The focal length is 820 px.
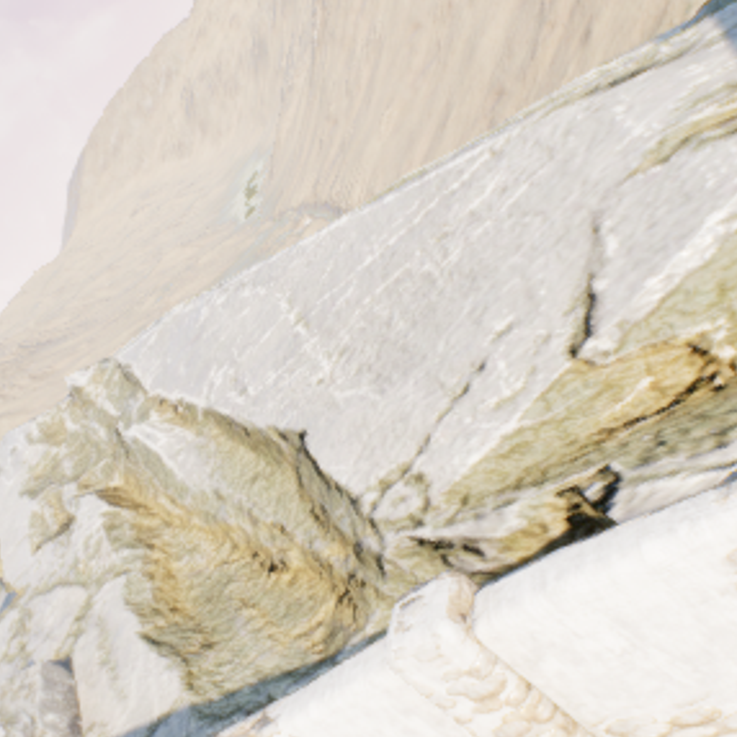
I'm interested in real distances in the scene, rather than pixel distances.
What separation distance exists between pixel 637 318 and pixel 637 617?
312 centimetres

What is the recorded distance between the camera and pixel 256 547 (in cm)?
1215

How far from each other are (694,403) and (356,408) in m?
3.96

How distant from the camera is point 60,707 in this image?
12.2 m

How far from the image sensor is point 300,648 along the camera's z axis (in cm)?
1031

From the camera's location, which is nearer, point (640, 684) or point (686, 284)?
point (640, 684)

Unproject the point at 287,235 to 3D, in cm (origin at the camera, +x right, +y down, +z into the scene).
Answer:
(-631, -961, 6077)

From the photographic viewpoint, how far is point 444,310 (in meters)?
9.73

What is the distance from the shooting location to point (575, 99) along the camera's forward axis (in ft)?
31.2

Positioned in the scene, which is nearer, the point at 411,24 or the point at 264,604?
the point at 264,604

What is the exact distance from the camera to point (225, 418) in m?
12.7

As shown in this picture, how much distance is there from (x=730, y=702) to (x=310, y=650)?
5525 mm

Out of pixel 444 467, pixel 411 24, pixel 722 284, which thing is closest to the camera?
pixel 722 284

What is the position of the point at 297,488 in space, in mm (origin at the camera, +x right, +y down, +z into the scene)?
(-1055, 1713, 11520)

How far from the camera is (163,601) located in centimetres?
1272

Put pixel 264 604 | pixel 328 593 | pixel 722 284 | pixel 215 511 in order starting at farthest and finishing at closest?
pixel 215 511, pixel 264 604, pixel 328 593, pixel 722 284

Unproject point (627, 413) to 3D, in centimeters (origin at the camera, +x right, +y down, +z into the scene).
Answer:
(231, 44, 795)

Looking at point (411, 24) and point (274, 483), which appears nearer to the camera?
point (274, 483)

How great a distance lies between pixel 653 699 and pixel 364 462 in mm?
4369

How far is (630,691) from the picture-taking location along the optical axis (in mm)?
5992

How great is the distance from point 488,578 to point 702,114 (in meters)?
4.85

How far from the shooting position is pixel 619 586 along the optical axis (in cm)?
549

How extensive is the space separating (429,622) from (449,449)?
292 cm
